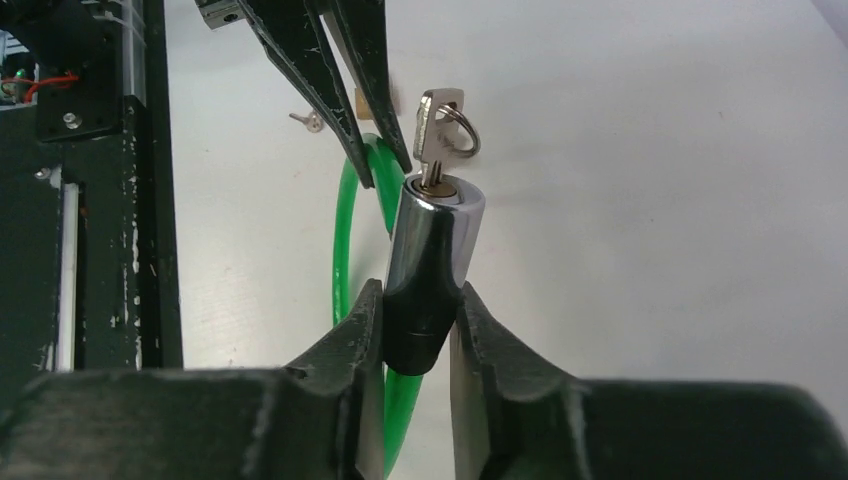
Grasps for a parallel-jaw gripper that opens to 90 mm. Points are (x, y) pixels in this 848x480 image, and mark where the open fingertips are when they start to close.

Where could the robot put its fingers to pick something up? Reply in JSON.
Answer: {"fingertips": [[321, 287], [359, 282]]}

